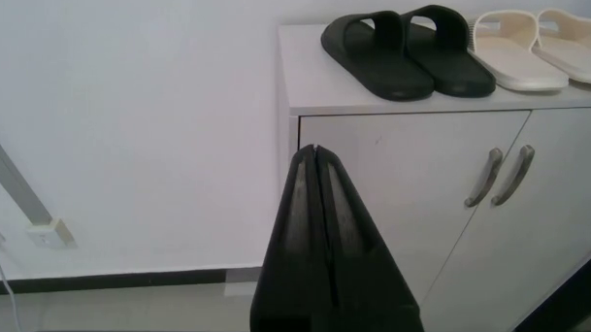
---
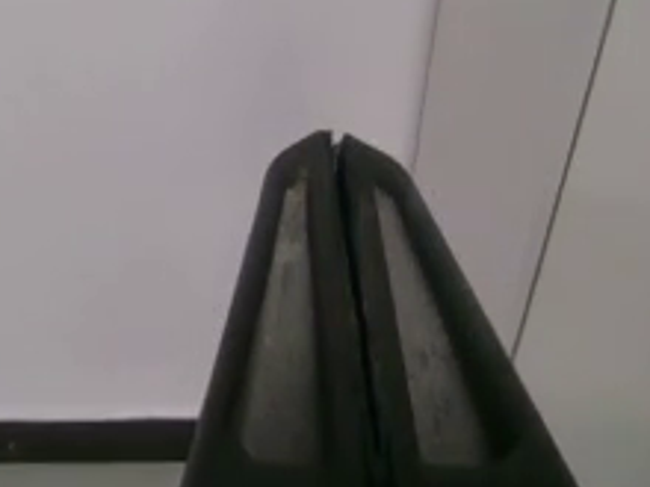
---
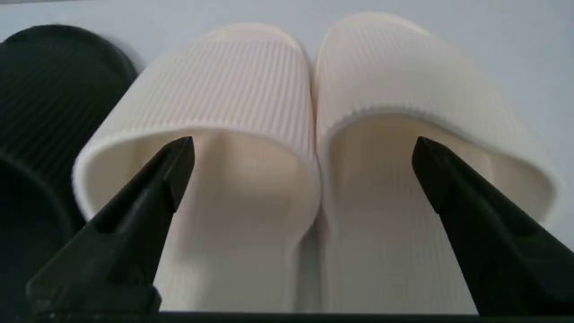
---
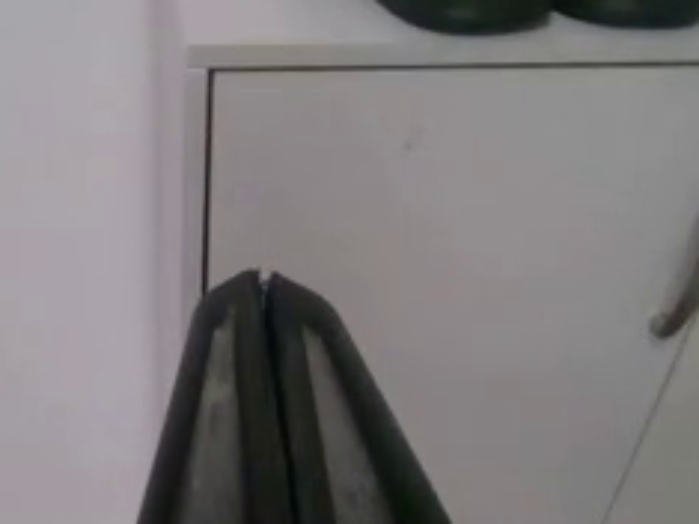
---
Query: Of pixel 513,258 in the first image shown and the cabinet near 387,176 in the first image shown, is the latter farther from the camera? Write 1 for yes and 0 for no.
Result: 0
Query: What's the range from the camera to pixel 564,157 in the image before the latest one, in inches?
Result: 6.3
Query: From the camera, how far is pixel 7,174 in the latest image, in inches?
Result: 20.5
